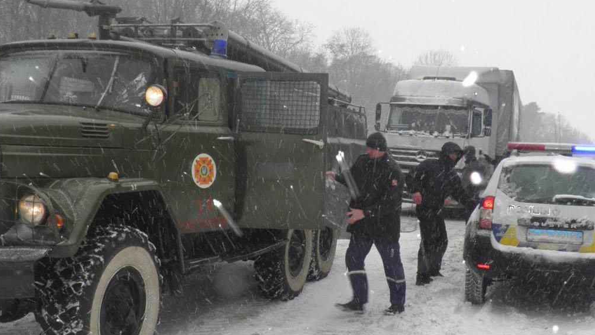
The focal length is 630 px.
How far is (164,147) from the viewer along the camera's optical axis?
16.1 feet

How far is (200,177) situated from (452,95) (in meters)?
11.8

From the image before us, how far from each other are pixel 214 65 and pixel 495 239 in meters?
3.29

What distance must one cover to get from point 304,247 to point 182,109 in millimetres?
2509

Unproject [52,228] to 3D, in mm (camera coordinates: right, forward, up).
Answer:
(-1431, 3640, -355)

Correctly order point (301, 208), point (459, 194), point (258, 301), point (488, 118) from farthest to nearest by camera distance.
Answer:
point (488, 118) → point (459, 194) → point (258, 301) → point (301, 208)

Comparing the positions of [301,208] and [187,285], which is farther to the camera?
[187,285]

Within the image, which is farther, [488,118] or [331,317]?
[488,118]

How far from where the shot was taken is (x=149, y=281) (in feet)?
14.5

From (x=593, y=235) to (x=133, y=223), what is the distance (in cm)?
433

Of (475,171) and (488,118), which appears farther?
(488,118)

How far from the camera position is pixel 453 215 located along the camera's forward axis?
15358 millimetres

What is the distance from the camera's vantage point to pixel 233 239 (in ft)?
20.3

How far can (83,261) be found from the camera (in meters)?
3.86

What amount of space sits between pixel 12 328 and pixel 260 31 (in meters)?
38.2

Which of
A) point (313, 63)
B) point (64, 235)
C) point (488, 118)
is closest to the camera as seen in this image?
point (64, 235)

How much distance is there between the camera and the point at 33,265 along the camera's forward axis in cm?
352

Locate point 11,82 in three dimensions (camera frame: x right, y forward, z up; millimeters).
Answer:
(-2336, 5105, 690)

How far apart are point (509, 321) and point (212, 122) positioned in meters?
3.42

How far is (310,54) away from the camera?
58167 millimetres

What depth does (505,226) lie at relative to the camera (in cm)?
640

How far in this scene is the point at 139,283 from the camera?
435 centimetres

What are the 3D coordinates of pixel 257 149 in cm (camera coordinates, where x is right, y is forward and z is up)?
(-37, 582, 17)
